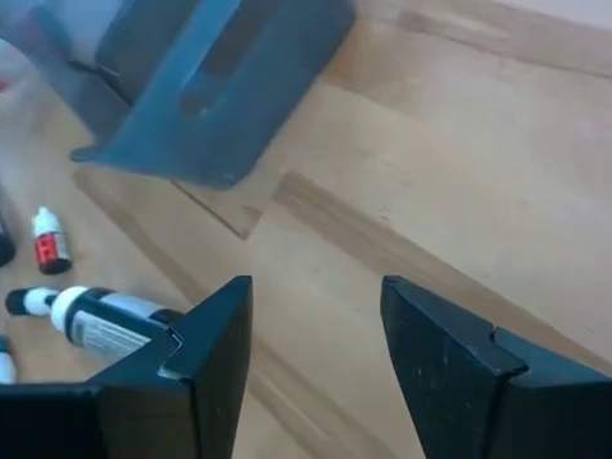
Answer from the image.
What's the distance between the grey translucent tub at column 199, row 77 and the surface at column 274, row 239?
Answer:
0.082 m
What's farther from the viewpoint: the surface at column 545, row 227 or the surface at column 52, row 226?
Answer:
the surface at column 52, row 226
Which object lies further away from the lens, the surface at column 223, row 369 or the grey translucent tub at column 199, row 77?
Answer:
the grey translucent tub at column 199, row 77
